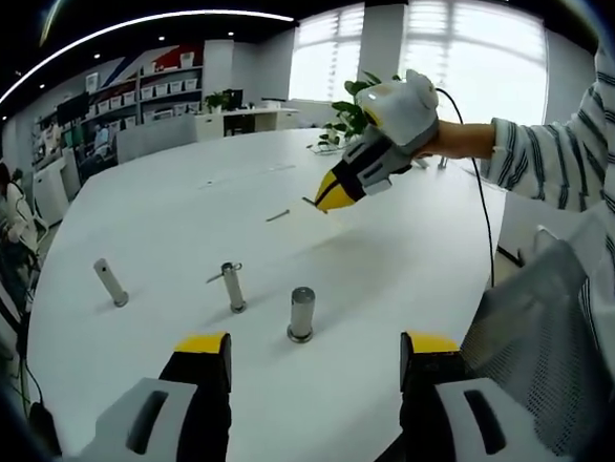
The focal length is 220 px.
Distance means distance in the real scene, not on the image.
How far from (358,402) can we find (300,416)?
0.174 feet

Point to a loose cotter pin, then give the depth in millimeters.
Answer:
(278, 215), 400 millimeters

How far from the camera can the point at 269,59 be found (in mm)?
3782

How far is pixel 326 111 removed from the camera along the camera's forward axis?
10.251ft

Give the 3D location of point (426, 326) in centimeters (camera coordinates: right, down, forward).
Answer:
(14.3, 11.3, 22.2)

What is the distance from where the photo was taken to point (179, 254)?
294mm

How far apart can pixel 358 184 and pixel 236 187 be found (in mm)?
332

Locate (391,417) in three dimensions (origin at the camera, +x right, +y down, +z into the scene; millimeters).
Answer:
(75, 166, 136)

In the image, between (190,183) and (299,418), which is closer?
(299,418)

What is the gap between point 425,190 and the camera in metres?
0.60

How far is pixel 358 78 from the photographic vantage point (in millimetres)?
2446

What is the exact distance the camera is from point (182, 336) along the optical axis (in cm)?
19.0

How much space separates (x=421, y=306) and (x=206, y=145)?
0.99 m

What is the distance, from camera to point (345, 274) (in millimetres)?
289

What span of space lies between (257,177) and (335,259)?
339mm

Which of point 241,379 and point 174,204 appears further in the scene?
point 174,204

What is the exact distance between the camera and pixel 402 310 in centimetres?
24.3

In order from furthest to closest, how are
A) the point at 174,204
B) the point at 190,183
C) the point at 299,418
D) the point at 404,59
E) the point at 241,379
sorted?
the point at 404,59, the point at 190,183, the point at 174,204, the point at 241,379, the point at 299,418
